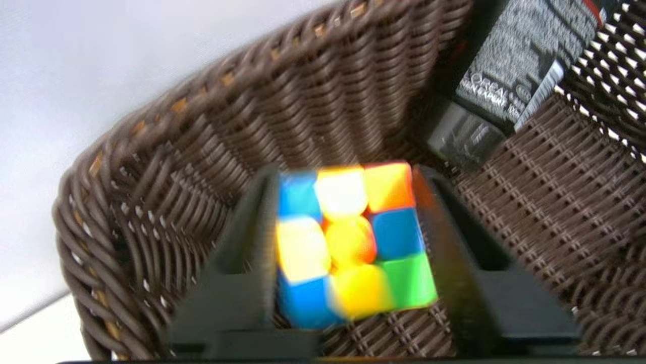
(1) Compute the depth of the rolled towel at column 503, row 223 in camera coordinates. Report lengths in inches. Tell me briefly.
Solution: There isn't a rolled towel in this view.
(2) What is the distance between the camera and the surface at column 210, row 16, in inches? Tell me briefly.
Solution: Estimated at 4.4 inches.
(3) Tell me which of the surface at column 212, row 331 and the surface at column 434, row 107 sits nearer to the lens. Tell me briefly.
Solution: The surface at column 212, row 331 is in front.
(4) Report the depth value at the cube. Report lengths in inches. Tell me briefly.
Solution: Maybe 5.0 inches.
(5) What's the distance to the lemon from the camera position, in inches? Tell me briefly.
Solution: There isn't a lemon in this view.
